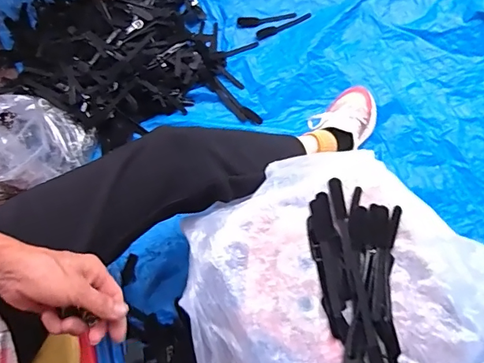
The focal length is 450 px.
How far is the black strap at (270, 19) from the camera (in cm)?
102.2
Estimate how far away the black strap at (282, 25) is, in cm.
101.4
